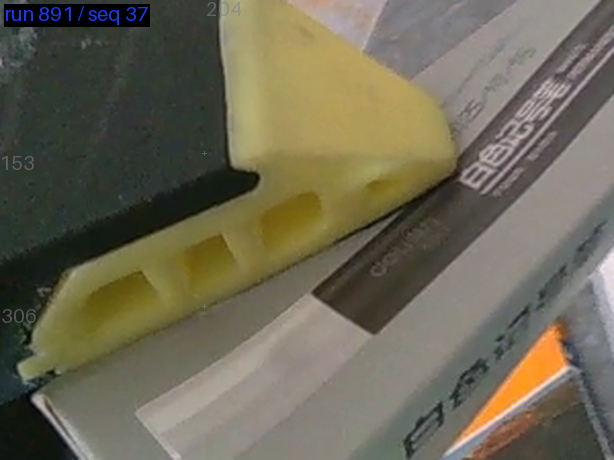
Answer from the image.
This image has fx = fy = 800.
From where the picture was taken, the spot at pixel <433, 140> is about 11.5 cm away.
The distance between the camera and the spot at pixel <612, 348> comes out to 34.5 cm.
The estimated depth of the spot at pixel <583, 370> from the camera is 35.7 cm.
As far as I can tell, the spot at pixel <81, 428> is 10.2 cm from the camera.
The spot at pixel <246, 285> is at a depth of 11.1 cm.
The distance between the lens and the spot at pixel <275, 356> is 10.4 cm.
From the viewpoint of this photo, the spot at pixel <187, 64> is 10.3 cm away.
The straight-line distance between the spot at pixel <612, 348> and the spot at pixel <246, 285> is 27.9 cm.
